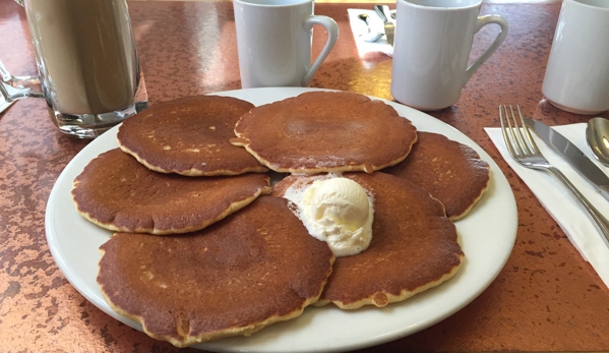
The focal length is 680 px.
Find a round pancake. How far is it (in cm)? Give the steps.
Pixel: (216, 276)
Edge pixels: (102, 292), (333, 257)
Size in pixels = √((333 − 102)² + (292 − 257)²) = 234 px
True size ≈ 12.6 cm
Distance = focal length × true size ÷ size in pixels = 680 × 12.6 ÷ 234 = 36.6 cm
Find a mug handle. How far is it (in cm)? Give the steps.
Pixel: (327, 46)
Edge pixels: (307, 85), (326, 16)
Size in pixels = √((326 − 307)² + (85 − 16)²) = 72 px
True size ≈ 5.7 cm
Distance = focal length × true size ÷ size in pixels = 680 × 5.7 ÷ 72 = 53.8 cm
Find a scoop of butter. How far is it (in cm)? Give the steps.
Pixel: (337, 214)
Edge pixels: (306, 188), (369, 242)
Size in pixels = √((369 − 306)² + (242 − 188)²) = 83 px
True size ≈ 4.8 cm
Distance = focal length × true size ÷ size in pixels = 680 × 4.8 ÷ 83 = 39.3 cm
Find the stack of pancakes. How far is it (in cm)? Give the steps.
Pixel: (252, 232)
Edge pixels: (81, 214), (487, 186)
Size in pixels = √((487 − 81)² + (214 − 186)²) = 407 px
True size ≈ 24.2 cm
Distance = focal length × true size ÷ size in pixels = 680 × 24.2 ÷ 407 = 40.4 cm
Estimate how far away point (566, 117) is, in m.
0.570
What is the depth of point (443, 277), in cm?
36.6
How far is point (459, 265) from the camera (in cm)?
37.4
